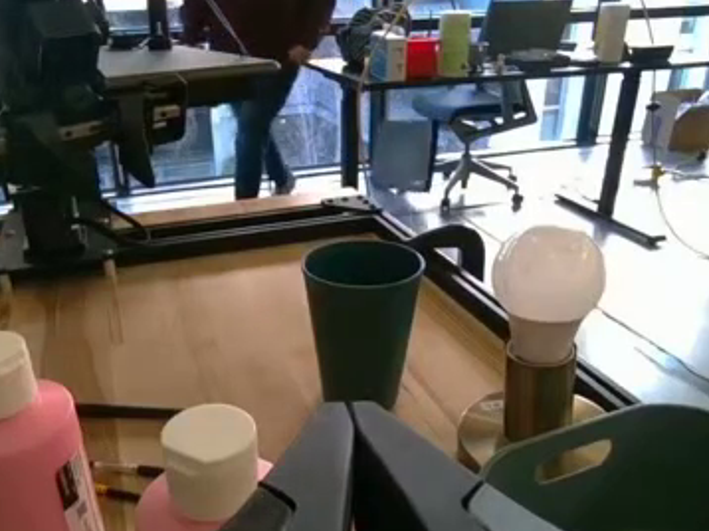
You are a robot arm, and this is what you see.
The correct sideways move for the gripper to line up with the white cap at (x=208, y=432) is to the left.
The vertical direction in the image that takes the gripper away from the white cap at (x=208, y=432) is up.
